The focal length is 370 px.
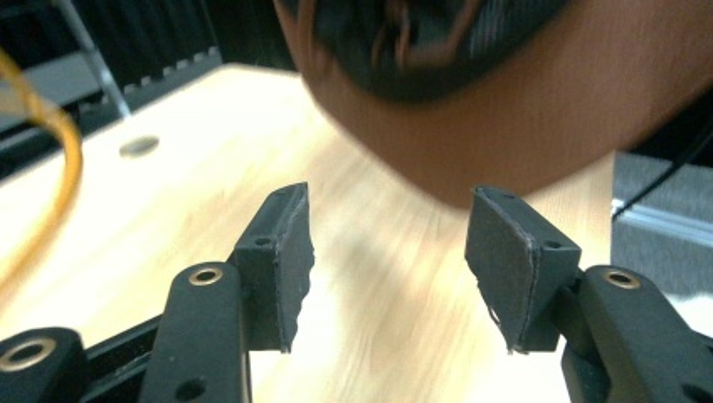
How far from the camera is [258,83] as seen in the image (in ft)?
1.981

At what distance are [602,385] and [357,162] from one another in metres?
0.364

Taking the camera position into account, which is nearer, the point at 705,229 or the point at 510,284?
the point at 510,284

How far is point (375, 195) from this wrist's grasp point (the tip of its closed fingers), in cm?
25.7

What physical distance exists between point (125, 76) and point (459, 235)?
2283mm

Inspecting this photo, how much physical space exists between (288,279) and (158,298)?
0.267 metres

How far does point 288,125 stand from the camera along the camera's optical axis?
490mm

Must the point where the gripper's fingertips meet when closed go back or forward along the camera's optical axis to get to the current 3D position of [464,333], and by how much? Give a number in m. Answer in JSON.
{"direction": "forward", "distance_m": 0.138}

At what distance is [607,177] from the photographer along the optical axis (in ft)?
1.171

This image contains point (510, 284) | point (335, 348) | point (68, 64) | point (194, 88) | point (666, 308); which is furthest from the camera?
point (68, 64)

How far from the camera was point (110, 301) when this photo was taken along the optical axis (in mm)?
298

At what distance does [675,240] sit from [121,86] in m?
2.579

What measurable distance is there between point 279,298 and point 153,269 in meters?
0.295

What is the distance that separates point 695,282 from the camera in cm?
101.1

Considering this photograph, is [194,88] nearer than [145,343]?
No

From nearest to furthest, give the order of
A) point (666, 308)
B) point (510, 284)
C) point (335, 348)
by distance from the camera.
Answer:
1. point (666, 308)
2. point (510, 284)
3. point (335, 348)

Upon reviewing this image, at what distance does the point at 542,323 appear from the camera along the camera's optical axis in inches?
3.05

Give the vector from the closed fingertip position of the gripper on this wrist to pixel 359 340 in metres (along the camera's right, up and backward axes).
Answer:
(-0.008, -0.089, -0.142)

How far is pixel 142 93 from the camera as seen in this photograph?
2.107m

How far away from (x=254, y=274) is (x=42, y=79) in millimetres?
1917

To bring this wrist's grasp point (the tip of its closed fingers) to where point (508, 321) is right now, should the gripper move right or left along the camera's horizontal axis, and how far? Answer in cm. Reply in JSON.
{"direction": "right", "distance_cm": 2.5}

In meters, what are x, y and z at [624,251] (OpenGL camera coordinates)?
(0.830, -0.153, -1.121)

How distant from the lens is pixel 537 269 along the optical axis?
7.3 centimetres

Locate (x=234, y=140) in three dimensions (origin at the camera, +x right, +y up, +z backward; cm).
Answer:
(-15.8, 8.0, -47.2)

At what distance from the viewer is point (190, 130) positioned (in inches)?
19.76

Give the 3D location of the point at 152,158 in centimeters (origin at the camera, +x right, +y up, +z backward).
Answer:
(-25.7, 5.4, -45.6)

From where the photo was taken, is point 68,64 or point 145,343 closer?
point 145,343
